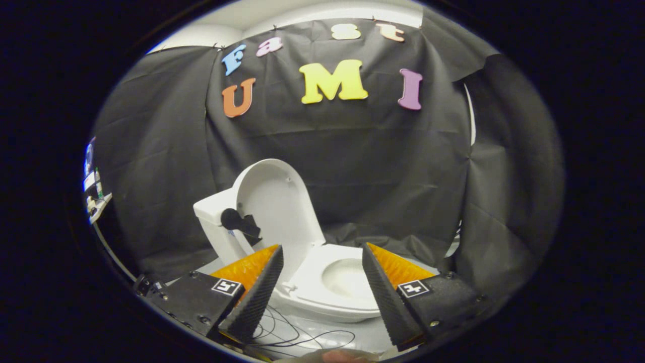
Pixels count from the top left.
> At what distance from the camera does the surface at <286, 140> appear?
100.1cm.
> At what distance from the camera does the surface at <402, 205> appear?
103.2cm.
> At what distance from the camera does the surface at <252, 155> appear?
106.0cm.
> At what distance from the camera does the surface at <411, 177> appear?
95.2cm.
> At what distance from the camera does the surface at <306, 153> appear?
102.3cm.
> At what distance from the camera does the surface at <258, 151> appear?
105.3cm.
